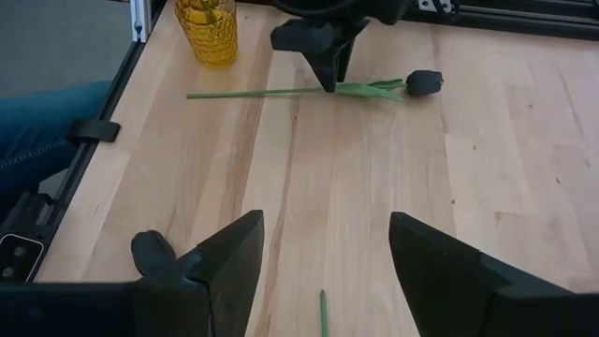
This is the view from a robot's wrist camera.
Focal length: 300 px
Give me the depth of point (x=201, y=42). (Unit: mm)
Roughly 374 mm from the viewpoint.
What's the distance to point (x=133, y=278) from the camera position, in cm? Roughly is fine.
It's roughly 29 cm from the lens.
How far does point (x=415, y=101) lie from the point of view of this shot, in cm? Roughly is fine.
Approximately 41 cm.
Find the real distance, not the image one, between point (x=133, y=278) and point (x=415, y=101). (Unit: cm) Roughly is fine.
Looks like 39 cm.
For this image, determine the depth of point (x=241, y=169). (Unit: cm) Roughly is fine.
It's roughly 35 cm from the lens.
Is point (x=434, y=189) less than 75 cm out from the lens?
yes
